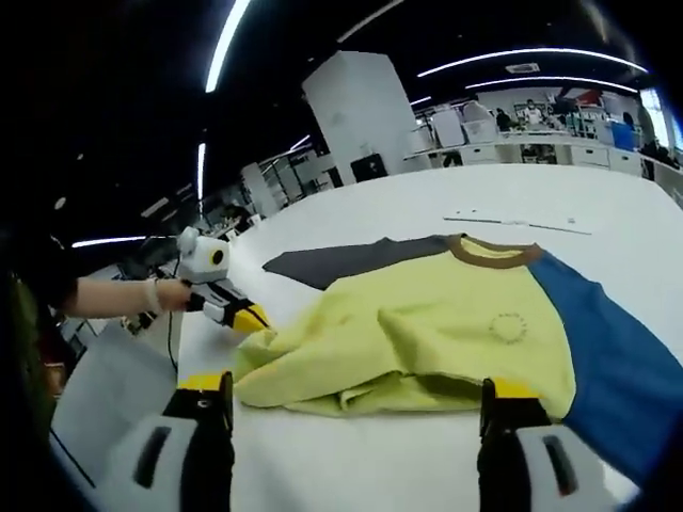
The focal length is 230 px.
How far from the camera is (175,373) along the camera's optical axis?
285mm

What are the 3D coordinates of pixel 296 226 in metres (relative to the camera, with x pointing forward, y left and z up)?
(0.861, 0.229, 0.180)

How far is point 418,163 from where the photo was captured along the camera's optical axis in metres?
2.592

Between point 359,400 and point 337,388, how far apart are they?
20 mm

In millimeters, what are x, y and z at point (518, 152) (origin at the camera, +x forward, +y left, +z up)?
(2954, -3100, 2271)

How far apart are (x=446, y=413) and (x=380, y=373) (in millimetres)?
59

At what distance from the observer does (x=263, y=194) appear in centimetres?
532.8

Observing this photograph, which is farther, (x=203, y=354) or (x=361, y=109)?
(x=361, y=109)

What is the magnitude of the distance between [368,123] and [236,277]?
8.888 feet

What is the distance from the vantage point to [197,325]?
409 mm

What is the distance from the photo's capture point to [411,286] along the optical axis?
259 millimetres

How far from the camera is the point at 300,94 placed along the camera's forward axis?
2.930 m

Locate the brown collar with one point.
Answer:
(490, 253)

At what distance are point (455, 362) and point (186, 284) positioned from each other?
34.7 cm

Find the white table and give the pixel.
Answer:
(352, 469)

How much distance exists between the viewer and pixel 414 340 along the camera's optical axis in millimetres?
160

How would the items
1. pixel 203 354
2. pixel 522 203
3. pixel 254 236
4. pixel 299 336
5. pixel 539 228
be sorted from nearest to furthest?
pixel 299 336 < pixel 539 228 < pixel 203 354 < pixel 522 203 < pixel 254 236

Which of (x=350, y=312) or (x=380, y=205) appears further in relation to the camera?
(x=380, y=205)

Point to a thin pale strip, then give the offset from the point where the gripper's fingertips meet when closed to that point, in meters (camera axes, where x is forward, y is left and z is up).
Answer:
(518, 222), offset (0.167, -0.261, 0.138)

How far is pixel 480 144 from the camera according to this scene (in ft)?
5.315
